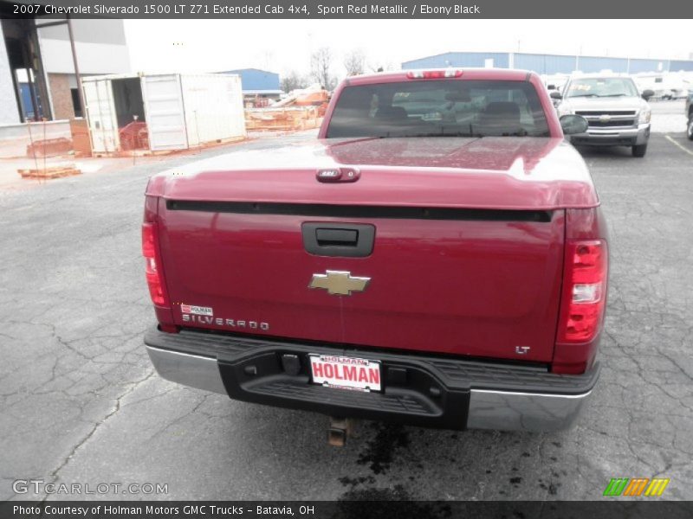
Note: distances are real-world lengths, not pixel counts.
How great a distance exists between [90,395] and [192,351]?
1.52m

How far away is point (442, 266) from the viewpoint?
2.13 metres

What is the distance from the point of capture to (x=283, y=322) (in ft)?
8.11

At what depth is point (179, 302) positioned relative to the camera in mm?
2641

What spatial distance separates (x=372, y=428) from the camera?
10.5ft

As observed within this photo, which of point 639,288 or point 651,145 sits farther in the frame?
point 651,145

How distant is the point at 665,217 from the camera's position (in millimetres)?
7594

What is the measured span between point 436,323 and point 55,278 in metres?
5.26

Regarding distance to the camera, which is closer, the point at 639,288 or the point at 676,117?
the point at 639,288

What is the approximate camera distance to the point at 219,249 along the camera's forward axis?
2.43m

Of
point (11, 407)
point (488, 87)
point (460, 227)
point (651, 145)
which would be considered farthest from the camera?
point (651, 145)

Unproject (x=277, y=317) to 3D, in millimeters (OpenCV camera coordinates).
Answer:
(-309, 259, 2473)

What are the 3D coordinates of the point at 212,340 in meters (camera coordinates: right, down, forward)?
(-0.64, 0.39, 2.63)

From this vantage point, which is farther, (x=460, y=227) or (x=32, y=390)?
(x=32, y=390)

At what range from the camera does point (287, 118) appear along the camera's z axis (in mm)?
31094

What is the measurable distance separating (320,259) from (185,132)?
19.7 m

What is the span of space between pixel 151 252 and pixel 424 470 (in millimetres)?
1739

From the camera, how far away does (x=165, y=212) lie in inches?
98.3

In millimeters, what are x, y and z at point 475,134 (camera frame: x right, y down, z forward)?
(954, -928, 4082)

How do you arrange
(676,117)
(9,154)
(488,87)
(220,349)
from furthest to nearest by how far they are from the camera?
1. (676,117)
2. (9,154)
3. (488,87)
4. (220,349)

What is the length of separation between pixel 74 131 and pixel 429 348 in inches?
910

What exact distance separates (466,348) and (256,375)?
96cm

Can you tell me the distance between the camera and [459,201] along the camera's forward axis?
81.2 inches
